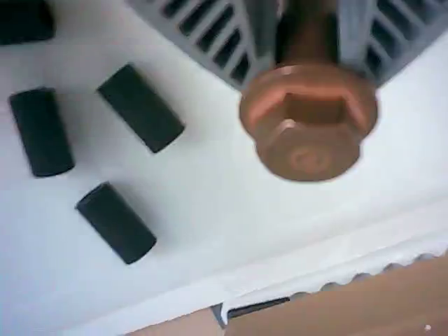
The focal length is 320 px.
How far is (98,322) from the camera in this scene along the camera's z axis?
0.23 m
